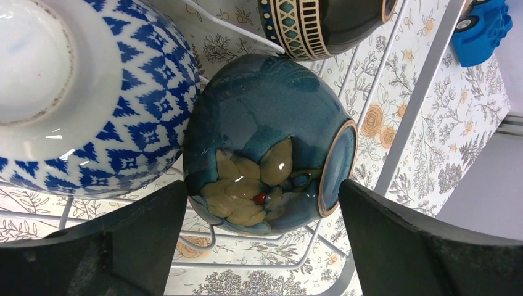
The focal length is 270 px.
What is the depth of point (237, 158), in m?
0.130
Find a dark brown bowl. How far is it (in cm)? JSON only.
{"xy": [321, 28], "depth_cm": 14.7}
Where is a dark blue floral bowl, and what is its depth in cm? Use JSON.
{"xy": [265, 142], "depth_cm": 12.8}
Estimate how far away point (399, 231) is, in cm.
8.2
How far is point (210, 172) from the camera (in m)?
0.134
